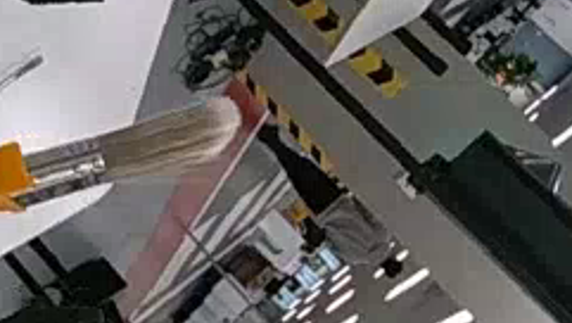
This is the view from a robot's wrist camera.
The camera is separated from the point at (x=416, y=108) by 259 centimeters.
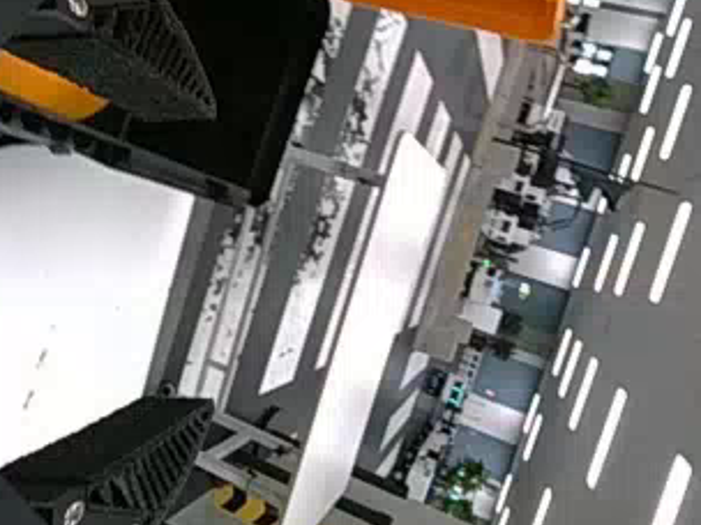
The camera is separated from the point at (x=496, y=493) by 1291 centimeters.
